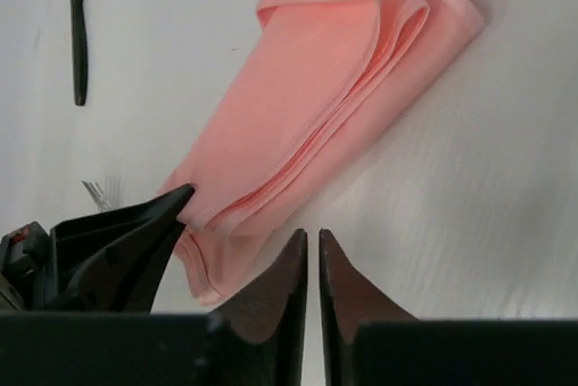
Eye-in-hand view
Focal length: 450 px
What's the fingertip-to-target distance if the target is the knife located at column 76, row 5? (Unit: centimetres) 38.4 cm
